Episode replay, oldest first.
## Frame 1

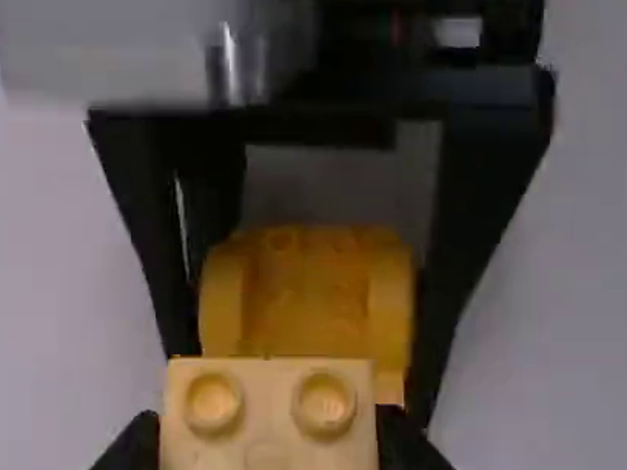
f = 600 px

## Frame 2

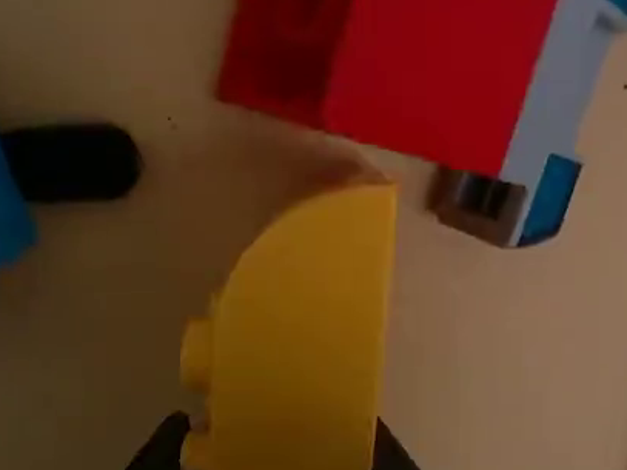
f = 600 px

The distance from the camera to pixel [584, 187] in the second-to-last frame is one hundred ninety-eight millimetres.
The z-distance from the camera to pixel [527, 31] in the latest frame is seventy-seven millimetres.
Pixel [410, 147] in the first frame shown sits two hundred eleven millimetres from the camera.
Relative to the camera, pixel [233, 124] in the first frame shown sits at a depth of one hundred seventy-five millimetres.
